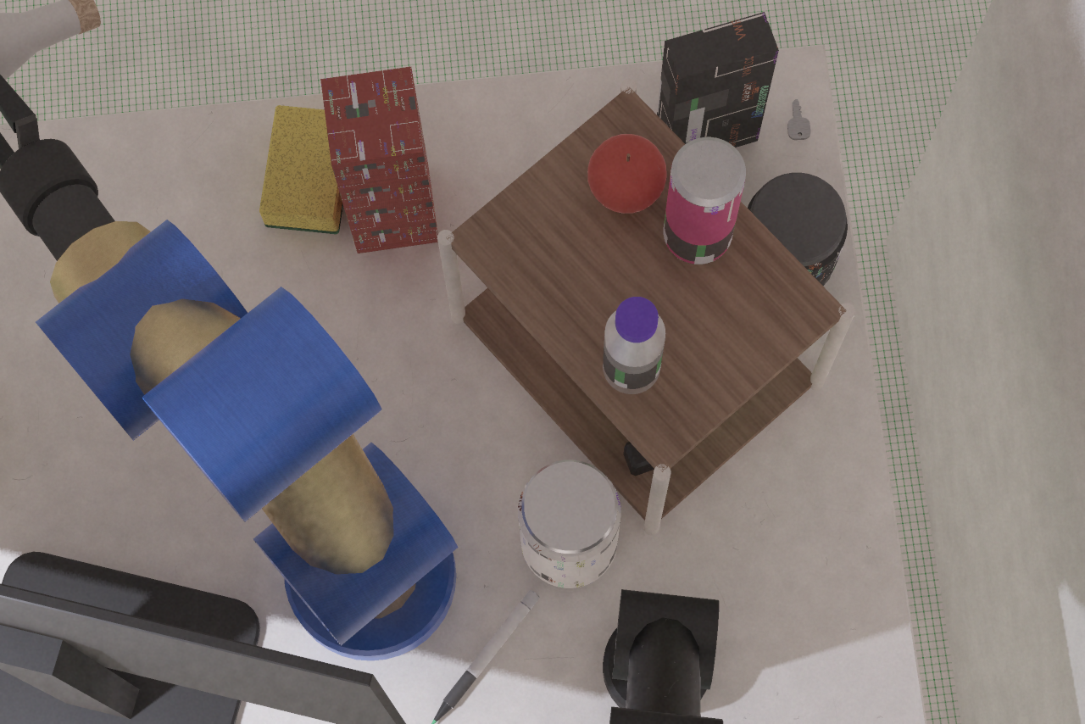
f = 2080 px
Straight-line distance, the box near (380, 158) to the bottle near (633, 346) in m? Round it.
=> ~0.3 m.
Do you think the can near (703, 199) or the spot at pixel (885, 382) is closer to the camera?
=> The can near (703, 199).
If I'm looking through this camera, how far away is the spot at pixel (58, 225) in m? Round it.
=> ~1.5 m.
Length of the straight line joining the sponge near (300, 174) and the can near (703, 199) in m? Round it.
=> ~0.5 m.
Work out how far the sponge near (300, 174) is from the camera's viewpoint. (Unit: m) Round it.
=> ~1.8 m.
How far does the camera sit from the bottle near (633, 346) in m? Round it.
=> ~1.5 m.
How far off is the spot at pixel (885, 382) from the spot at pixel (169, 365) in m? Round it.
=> ~1.2 m.
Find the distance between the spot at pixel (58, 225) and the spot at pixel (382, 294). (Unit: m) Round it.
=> ~0.4 m.
